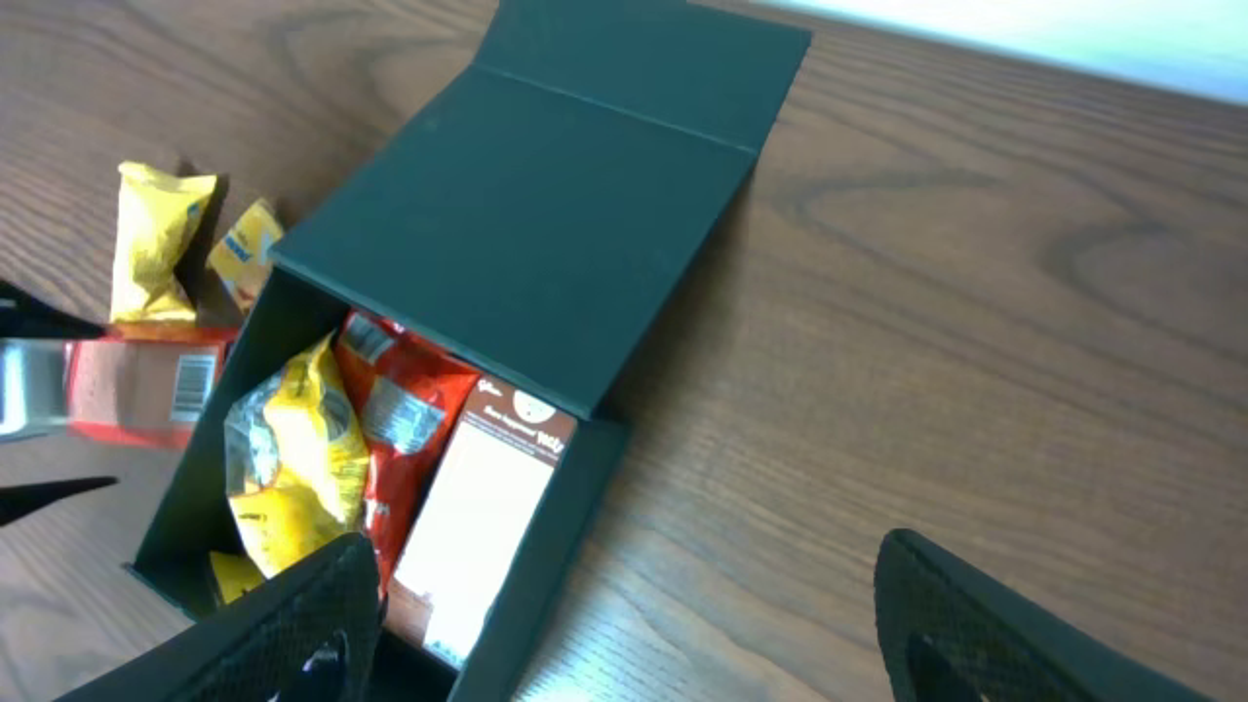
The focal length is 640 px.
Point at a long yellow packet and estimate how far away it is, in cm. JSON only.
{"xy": [297, 451], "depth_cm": 31.5}
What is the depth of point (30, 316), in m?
0.348
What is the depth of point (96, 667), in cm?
42.5
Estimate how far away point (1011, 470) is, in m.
0.296
